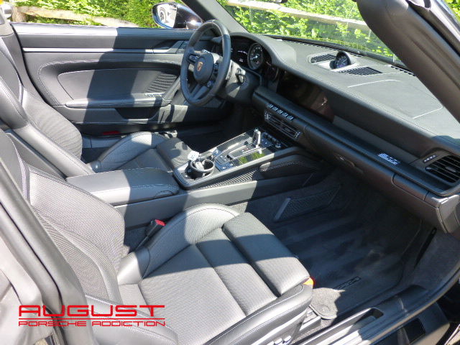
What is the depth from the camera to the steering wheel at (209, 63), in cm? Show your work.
Opposite edges: (218, 21), (194, 106)
Actual size across the line of sight ≈ 37.7 cm
Size in the image = √((218 − 194)² + (106 − 21)²) = 88 px
Focal length ≈ 330 px
Distance = focal length × actual size ÷ size in the image = 330 × 37.7 ÷ 88 = 141.4 cm
